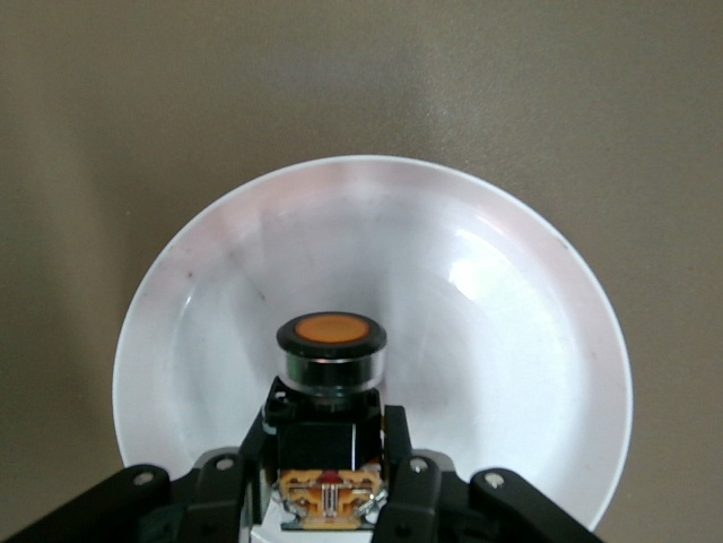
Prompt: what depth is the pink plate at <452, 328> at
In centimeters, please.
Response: About 15.6 centimeters

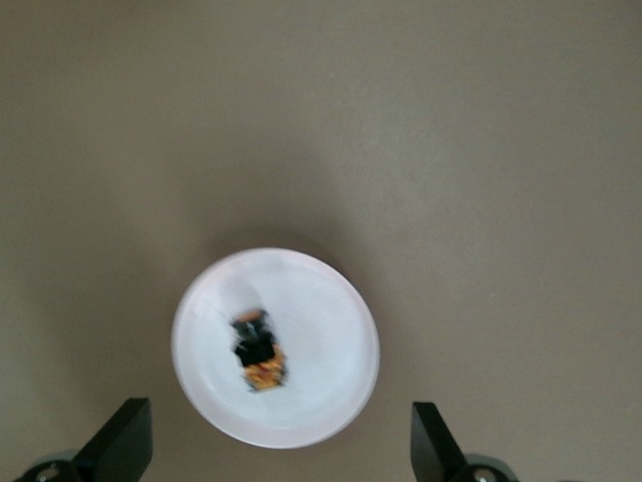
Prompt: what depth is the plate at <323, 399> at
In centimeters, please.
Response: About 40.0 centimeters

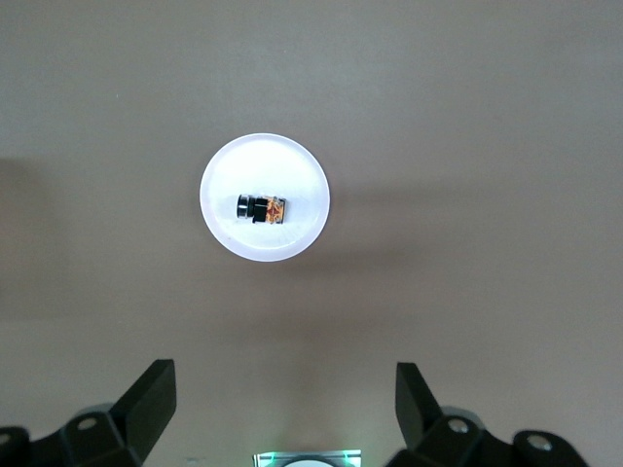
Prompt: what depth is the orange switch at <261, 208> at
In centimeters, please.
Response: About 52.4 centimeters

